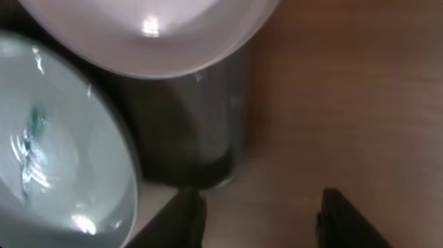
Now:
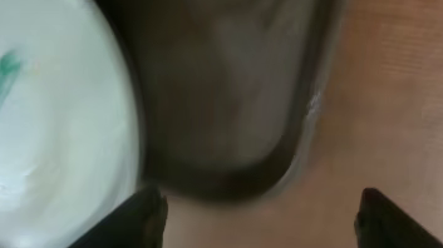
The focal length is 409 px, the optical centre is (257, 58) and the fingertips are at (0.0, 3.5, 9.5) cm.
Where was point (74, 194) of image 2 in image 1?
[106, 189]
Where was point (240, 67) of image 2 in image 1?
[191, 105]
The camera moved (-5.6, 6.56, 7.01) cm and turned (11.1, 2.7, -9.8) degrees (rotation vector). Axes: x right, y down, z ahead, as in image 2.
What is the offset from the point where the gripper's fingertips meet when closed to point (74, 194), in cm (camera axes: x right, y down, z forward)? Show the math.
In image 1: (106, 189)
Lens distortion: small
Without the rotation = (106, 189) rotated by (-11.1, -2.7, 9.8) degrees = (41, 253)
Disparity in y = 253 - 194 = 59 px
Pixels from centre = 253 - 58 = 195 px
Depth = (focal length * move down - pixels from centre * move ahead) / disparity = (409 * 6.56 - 195 * 7.01) / 59 = (2683.04 - 1366.95) / 59 = 1316.09 / 59 = 22.3 cm
Right of the camera = (x - centre x) * depth / focal length = (74 - 257) * 22.3 / 409 = -10.0 cm
Down from the camera = (y - centre y) * depth / focal length = (194 - 58) * 22.3 / 409 = 7.4 cm
Offset = (right, down, depth) - fingertips = (-10.0, 7.4, 22.3) - (0.0, 3.5, 9.5) = (-10.0, 3.9, 12.8) cm
If I closed now, would that point be between the fingertips? no
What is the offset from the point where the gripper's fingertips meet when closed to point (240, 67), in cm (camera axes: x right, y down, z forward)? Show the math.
In image 1: (191, 105)
Lens distortion: small
Without the rotation = (191, 105) rotated by (-11.1, -2.7, 9.8) degrees = (154, 174)
Disparity in y = 174 - 67 = 107 px
Pixels from centre = 174 - 58 = 116 px
Depth = (focal length * move down - pixels from centre * move ahead) / disparity = (409 * 6.56 - 116 * 7.01) / 107 = (2683.04 - 813.16) / 107 = 1869.88 / 107 = 17.5 cm
Right of the camera = (x - centre x) * depth / focal length = (240 - 257) * 17.5 / 409 = -0.7 cm
Down from the camera = (y - centre y) * depth / focal length = (67 - 58) * 17.5 / 409 = 0.4 cm
Offset = (right, down, depth) - fingertips = (-0.7, 0.4, 17.5) - (0.0, 3.5, 9.5) = (-0.7, -3.1, 8.0) cm
If I closed now, would that point be between the fingertips? no
